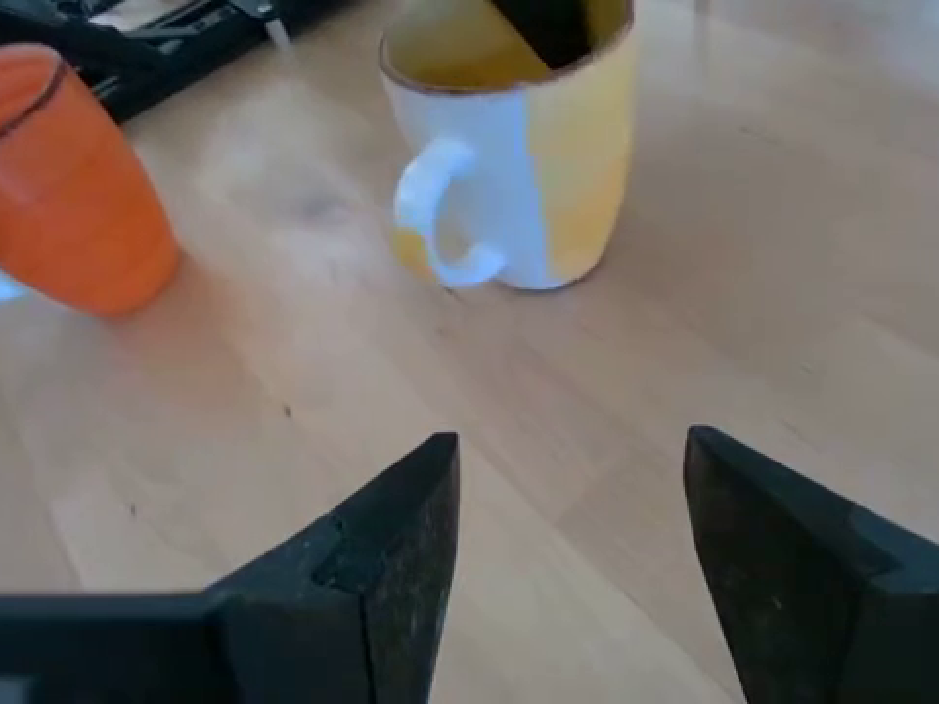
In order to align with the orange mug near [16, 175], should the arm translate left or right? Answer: Left
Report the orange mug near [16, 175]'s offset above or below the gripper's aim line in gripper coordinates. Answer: 1.4 inches up
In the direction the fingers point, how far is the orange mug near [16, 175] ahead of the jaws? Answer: ~6.0 inches
